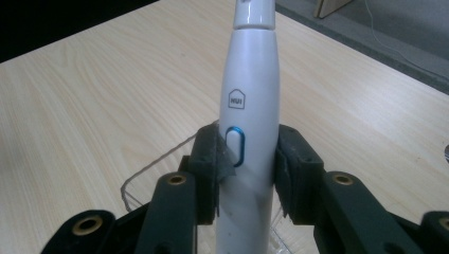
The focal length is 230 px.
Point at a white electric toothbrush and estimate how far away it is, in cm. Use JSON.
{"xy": [248, 124], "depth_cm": 8.6}
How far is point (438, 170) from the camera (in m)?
0.23
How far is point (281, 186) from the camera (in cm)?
8.6
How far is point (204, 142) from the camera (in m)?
0.09
